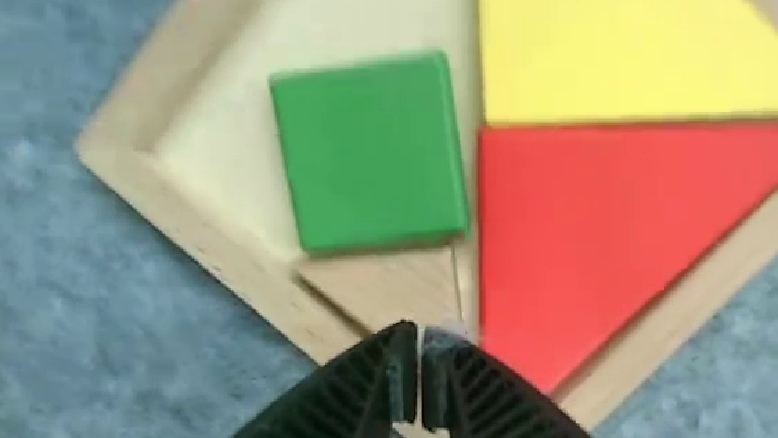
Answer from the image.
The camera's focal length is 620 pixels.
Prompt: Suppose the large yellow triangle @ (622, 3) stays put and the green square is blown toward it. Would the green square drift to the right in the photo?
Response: Yes.

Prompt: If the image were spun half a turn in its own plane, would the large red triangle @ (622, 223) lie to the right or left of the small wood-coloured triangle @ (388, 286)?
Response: Left.

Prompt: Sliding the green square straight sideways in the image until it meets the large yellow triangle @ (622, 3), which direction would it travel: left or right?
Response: Right.

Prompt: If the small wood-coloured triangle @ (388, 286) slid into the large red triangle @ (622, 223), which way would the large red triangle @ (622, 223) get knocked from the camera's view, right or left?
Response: Right.

